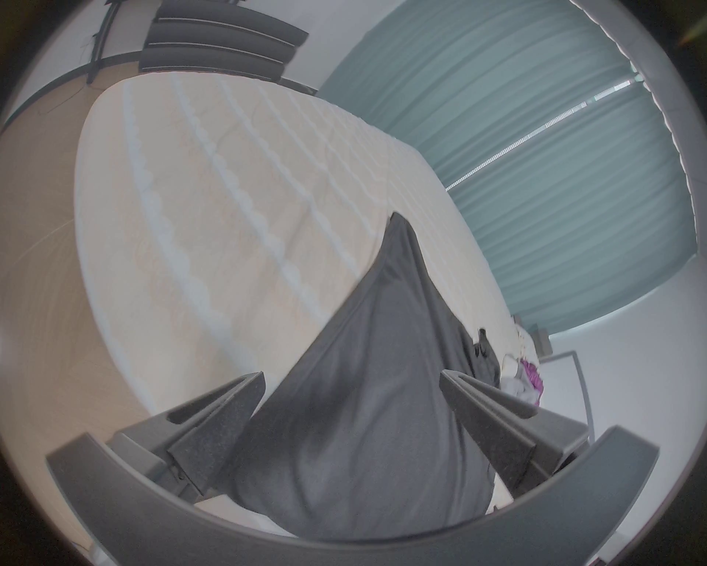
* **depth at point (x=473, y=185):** 47 inches
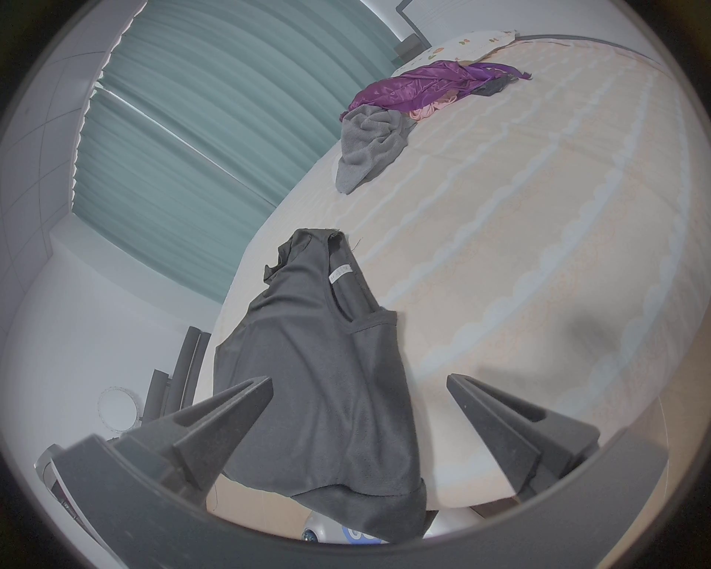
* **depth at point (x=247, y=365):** 13 inches
